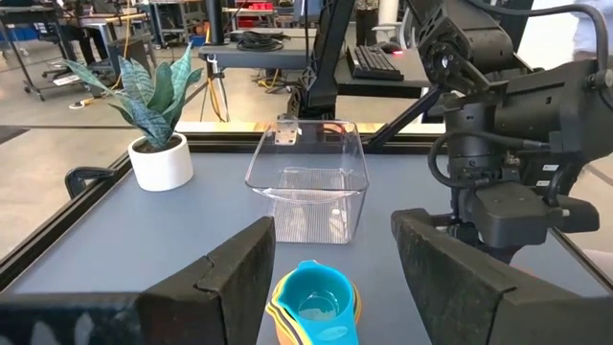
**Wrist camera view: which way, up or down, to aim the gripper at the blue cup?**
down

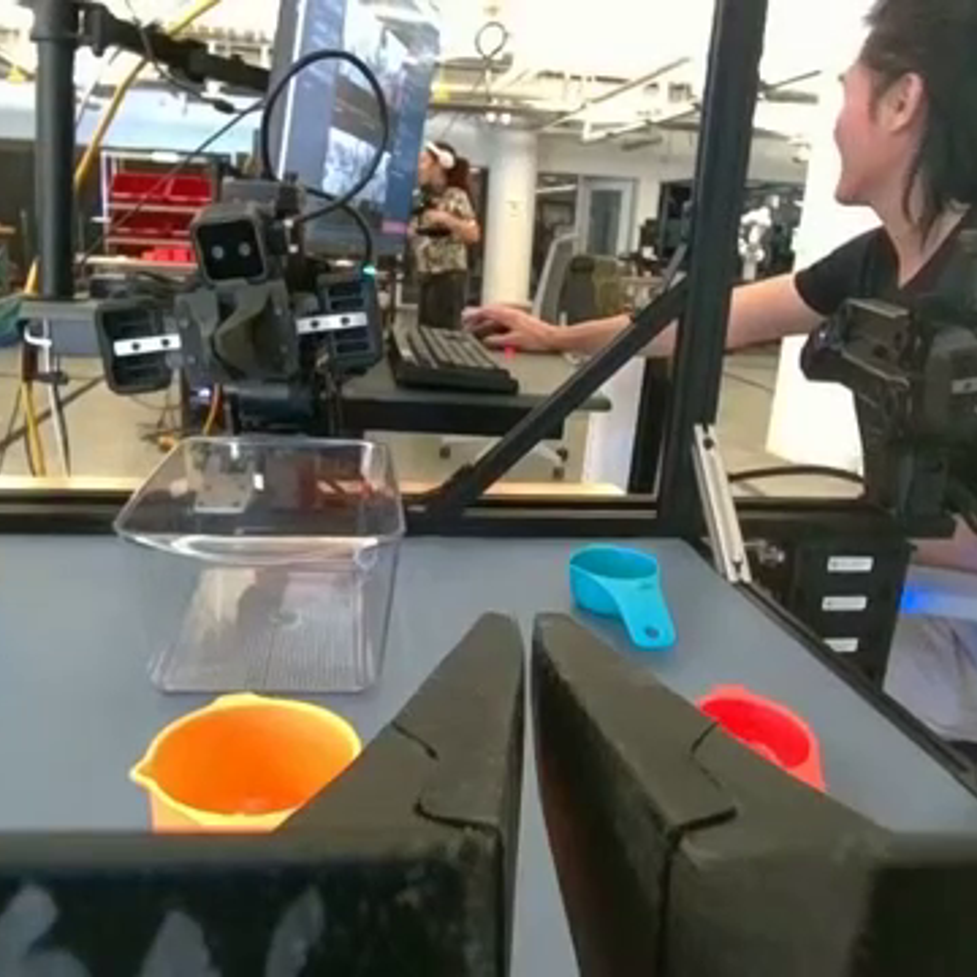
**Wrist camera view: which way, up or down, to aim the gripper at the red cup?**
down

